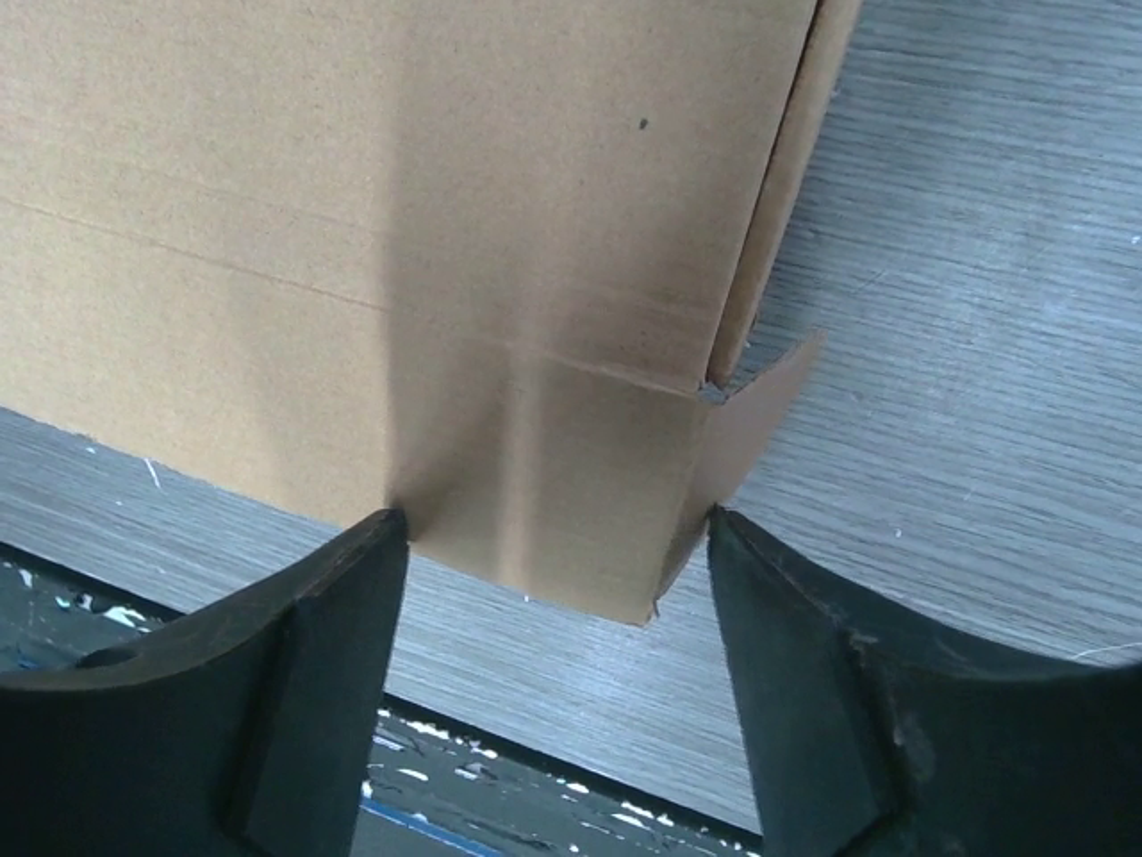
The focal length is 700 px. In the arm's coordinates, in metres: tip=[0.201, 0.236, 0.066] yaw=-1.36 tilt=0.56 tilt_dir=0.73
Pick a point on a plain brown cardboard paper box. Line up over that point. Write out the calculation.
Plain brown cardboard paper box: at (347, 257)
Spot straight below the gripper: (551, 520)
Gap right in the image ≈ -0.030 m
Gap up in the image ≈ 0.056 m
Image right, in the arm's axes = (cos(yaw), sin(yaw)) = (cos(-1.36), sin(-1.36)) = (0.209, -0.978)
Image up, in the arm's axes = (-sin(yaw), cos(yaw)) = (0.978, 0.209)
Move = gap right × image right + gap up × image up = -0.030 × (0.209, -0.978) + 0.056 × (0.978, 0.209) = (0.048, 0.041) m
Goal = tip + move = (0.201, 0.236) + (0.048, 0.041) = (0.249, 0.277) m
Length of the move = √(0.048² + 0.041²) = 0.063 m
Already lined up (within 0.02 m)? 0.063 ≥ 0.02, so no
